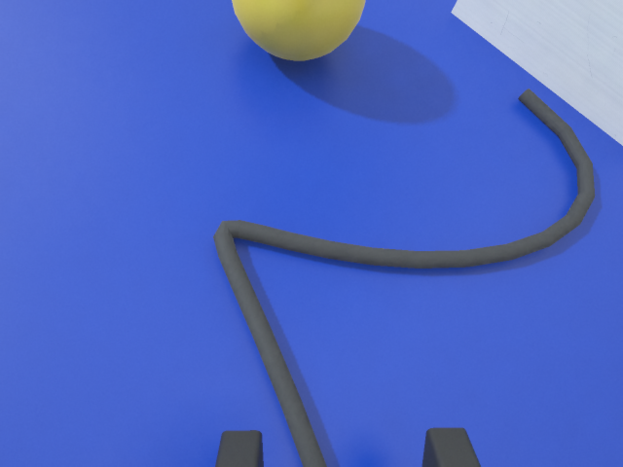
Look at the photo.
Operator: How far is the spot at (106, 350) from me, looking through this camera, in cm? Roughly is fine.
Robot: 14 cm or so.
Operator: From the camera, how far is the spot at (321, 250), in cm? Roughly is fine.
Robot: Roughly 17 cm from the viewpoint.
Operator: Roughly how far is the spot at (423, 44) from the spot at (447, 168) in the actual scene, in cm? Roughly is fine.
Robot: Somewhere around 8 cm.
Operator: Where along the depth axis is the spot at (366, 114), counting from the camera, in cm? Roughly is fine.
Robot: I'd estimate 21 cm.
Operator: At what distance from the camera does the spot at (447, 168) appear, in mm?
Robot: That's 204 mm.
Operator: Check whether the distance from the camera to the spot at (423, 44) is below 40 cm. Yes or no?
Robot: yes
